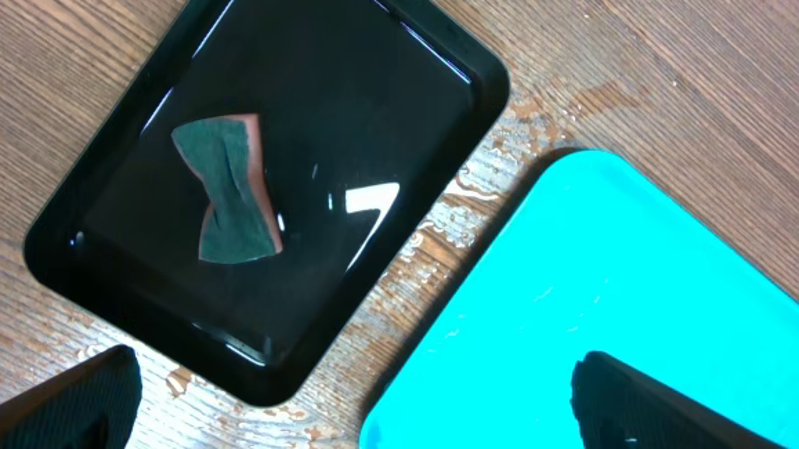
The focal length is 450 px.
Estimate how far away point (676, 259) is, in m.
0.358
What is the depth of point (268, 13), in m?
0.291
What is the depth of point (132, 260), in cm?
30.1
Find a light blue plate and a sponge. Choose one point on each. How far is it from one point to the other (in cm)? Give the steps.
Light blue plate: pixel (607, 275), depth ≈ 35.2 cm
Sponge: pixel (216, 142), depth ≈ 27.1 cm
Offset across the image ≈ 29.6 cm
Depth offset = 35.2 − 27.1 = 8.1 cm
Total distance = √(offset across the image² + depth offset²) = √(29.6² + 8.1²) = 30.7 cm
